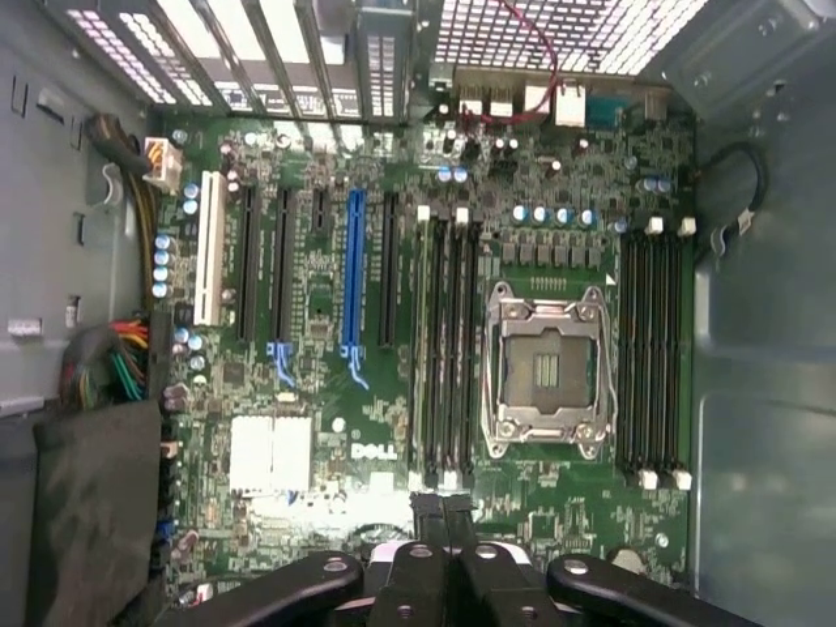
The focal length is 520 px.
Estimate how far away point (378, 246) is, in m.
0.307
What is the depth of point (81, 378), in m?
0.226
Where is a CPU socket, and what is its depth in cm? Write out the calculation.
Location: (546, 375)
Edge pixels: (547, 301), (547, 442)
Apparent span = 442 - 301 = 141 px
Actual span ≈ 8.3 cm
Depth = focal length * actual span / apparent span = 520 * 8.3 / 141 = 30.6 cm
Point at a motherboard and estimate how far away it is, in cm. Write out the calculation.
Location: (442, 307)
Edge pixels: (173, 346), (690, 346)
Apparent span = 690 - 173 = 517 px
Actual span ≈ 30.6 cm
Depth = focal length * actual span / apparent span = 520 * 30.6 / 517 = 30.8 cm
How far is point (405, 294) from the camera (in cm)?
30.7
